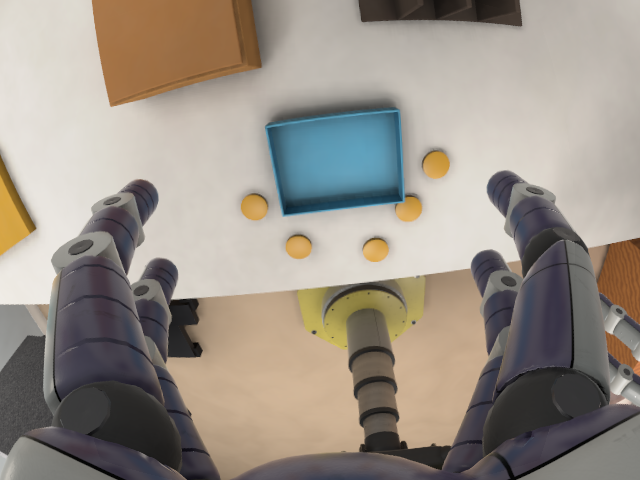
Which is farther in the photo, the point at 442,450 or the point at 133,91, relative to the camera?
the point at 442,450

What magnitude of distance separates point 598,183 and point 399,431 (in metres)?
2.28

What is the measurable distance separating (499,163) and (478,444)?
1.354 ft

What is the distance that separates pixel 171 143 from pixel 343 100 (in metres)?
0.23

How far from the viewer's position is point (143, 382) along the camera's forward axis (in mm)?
62

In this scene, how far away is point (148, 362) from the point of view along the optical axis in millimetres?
71

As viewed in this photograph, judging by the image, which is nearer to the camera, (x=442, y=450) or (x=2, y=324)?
(x=442, y=450)

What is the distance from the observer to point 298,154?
40.3cm

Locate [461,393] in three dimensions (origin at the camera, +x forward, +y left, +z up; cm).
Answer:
(186.8, -94.7, -102.7)

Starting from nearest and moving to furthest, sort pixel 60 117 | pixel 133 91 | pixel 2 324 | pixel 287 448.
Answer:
pixel 133 91 → pixel 60 117 → pixel 2 324 → pixel 287 448

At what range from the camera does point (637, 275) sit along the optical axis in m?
1.07

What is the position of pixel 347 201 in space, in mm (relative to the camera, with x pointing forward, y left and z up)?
(427, -36, 51)

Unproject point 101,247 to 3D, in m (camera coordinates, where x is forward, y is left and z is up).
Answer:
(0.102, 0.081, -0.003)

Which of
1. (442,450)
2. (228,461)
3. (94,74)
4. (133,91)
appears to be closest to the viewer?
(133,91)

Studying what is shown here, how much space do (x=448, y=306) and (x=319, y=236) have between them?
4.082ft

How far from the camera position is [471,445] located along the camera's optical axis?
0.09 m

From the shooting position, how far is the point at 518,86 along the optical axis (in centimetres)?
34.9

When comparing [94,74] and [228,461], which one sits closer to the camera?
[94,74]

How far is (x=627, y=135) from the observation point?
0.36 meters

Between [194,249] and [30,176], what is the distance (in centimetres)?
35.2

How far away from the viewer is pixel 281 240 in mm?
467

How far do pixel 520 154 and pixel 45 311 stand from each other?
2.51 metres

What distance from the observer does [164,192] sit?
16.94 inches
